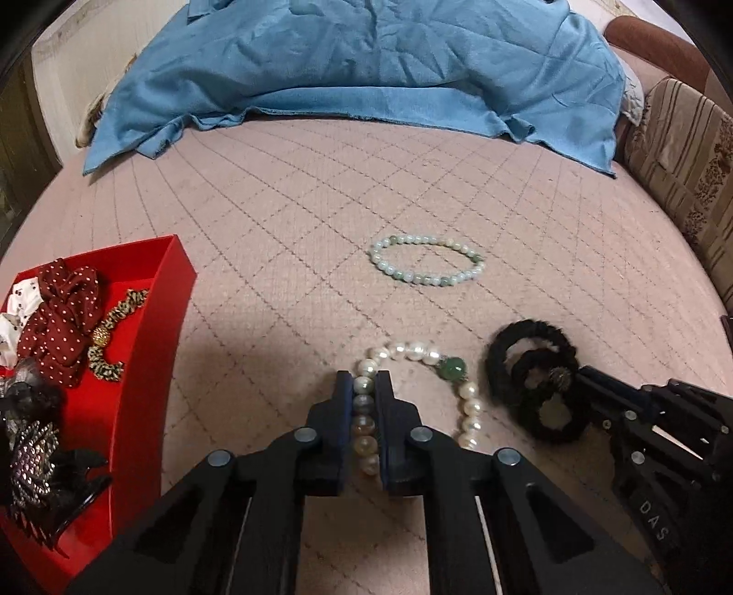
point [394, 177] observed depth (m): 0.224
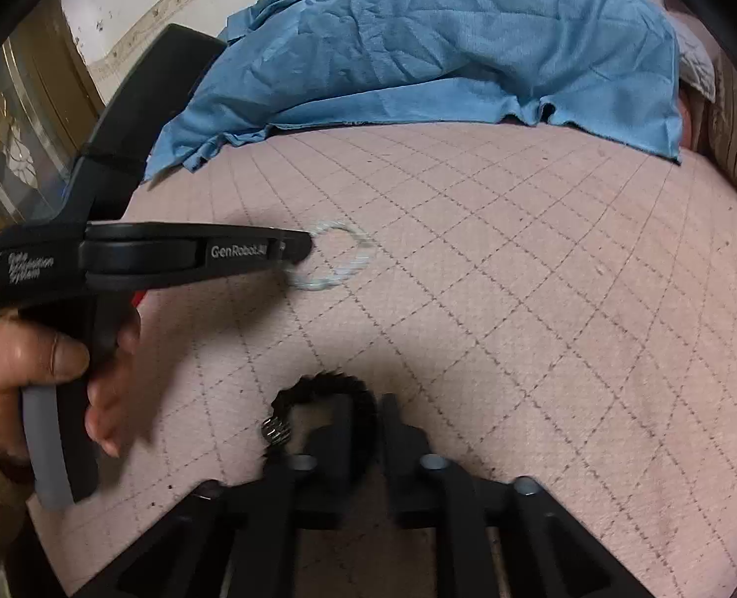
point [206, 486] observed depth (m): 0.060
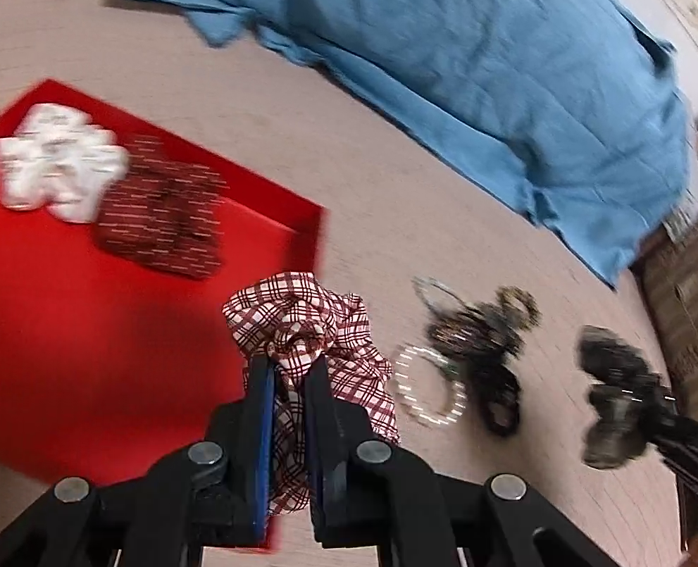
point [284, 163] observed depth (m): 0.375
